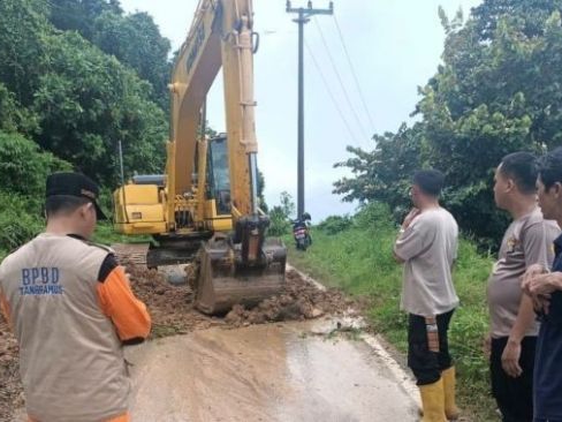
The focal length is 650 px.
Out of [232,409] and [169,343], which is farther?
[169,343]

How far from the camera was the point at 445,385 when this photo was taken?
4534 mm

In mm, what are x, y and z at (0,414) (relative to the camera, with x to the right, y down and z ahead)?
(-2044, 1482, 4762)

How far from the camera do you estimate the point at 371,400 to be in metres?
5.10

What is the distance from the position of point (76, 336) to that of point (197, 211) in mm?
8593

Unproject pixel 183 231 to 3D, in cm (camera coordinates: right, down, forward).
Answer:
(-165, 34, 1104)

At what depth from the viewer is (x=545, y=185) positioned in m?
2.53

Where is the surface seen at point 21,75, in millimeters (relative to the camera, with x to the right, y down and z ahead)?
(-7066, -3682, 17761)

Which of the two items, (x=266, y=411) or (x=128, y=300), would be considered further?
(x=266, y=411)

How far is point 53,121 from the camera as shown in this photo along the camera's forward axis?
18.9 m

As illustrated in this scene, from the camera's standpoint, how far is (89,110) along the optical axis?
1950 cm

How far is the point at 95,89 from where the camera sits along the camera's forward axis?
19.5 metres

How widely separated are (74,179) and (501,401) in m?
2.51

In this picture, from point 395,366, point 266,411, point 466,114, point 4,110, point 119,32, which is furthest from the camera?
point 119,32

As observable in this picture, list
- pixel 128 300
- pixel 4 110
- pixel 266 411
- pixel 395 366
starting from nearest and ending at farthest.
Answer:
1. pixel 128 300
2. pixel 266 411
3. pixel 395 366
4. pixel 4 110

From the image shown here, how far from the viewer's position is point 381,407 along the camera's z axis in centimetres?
494

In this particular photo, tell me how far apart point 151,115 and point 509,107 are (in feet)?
49.3

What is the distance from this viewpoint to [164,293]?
361 inches

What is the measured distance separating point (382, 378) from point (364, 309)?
264 cm

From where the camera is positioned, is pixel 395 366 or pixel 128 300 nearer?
pixel 128 300

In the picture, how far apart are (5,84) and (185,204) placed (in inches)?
359

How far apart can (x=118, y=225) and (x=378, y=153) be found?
21.1 feet

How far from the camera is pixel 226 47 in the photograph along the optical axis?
7.89m
